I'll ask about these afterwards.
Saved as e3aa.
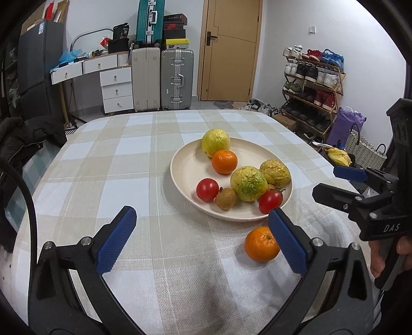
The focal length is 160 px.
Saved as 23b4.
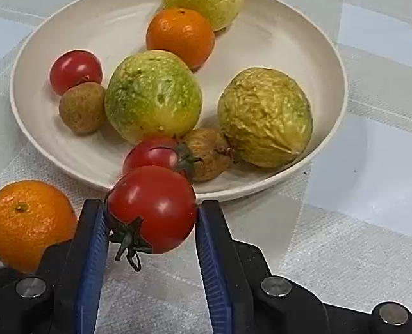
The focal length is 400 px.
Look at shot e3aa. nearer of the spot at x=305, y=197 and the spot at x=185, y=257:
the spot at x=185, y=257
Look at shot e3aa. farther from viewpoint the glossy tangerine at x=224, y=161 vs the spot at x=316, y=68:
the spot at x=316, y=68
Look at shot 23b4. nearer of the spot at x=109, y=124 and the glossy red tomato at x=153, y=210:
the glossy red tomato at x=153, y=210
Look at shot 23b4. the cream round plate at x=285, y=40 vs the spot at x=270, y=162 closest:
the spot at x=270, y=162
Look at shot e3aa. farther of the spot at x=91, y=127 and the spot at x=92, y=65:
the spot at x=92, y=65
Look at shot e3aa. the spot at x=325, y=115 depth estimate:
1.34 meters
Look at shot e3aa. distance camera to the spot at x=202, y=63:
2.06 meters
